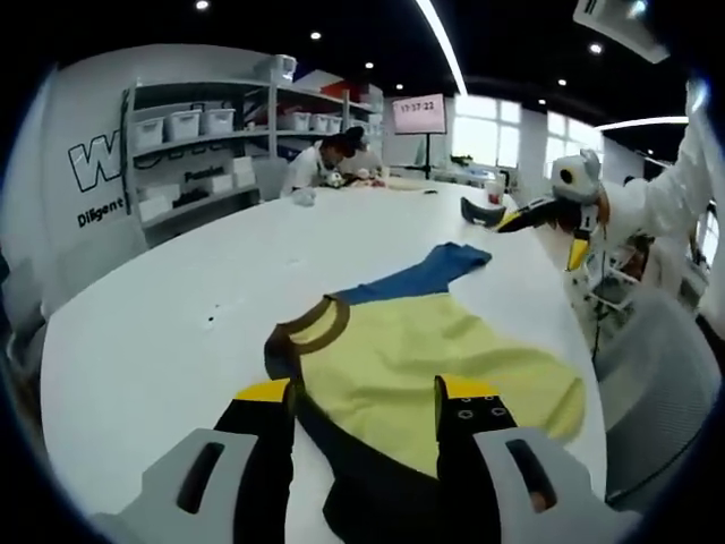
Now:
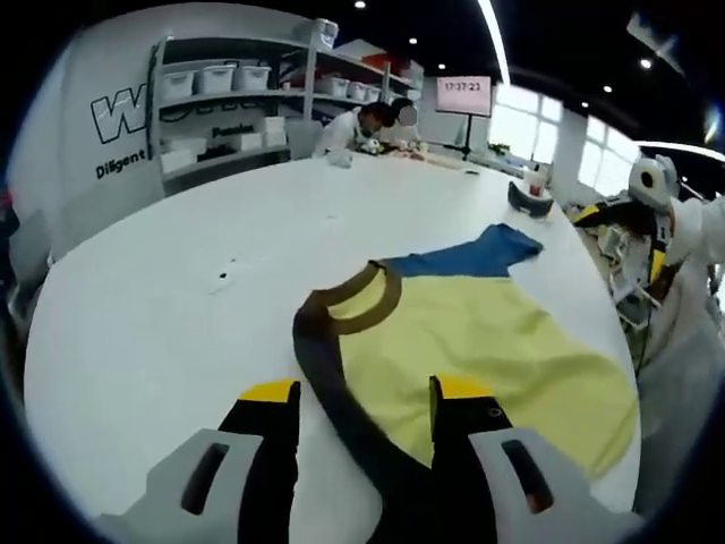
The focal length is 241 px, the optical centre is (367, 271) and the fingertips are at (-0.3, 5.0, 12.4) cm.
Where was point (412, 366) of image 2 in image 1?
[358, 373]
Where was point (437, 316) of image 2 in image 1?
[379, 332]
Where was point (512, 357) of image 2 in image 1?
[438, 358]
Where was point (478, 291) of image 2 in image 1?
[415, 308]
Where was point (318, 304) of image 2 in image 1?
[282, 334]
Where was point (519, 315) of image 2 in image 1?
[449, 323]
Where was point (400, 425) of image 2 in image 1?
[348, 419]
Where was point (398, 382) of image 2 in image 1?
[347, 386]
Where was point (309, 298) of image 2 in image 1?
[275, 330]
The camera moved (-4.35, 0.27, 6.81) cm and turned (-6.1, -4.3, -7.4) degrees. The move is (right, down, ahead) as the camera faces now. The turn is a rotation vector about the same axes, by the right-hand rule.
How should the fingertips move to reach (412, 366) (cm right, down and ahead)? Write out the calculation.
In image 1: (358, 373)
Lens distortion: too large to triangulate
Depth by eye ≈ 18.5 cm
Right of the camera ≈ 3.7 cm
Down from the camera ≈ 7.9 cm
From the fingertips = (right, down, depth) - fingertips = (3.7, 7.9, 18.5) - (-0.3, 5.0, 12.4) = (4.0, 2.9, 6.1) cm
If I closed now, would that point be between the fingertips? no
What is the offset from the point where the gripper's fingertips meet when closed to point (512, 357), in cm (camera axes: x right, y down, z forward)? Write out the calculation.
In image 1: (438, 358)
Lens distortion: too large to triangulate
Depth by eye ≈ 16.9 cm
Right of the camera ≈ 12.4 cm
Down from the camera ≈ 7.4 cm
From the fingertips = (right, down, depth) - fingertips = (12.4, 7.4, 16.9) - (-0.3, 5.0, 12.4) = (12.7, 2.4, 4.5) cm
If I closed now, would that point be between the fingertips? no
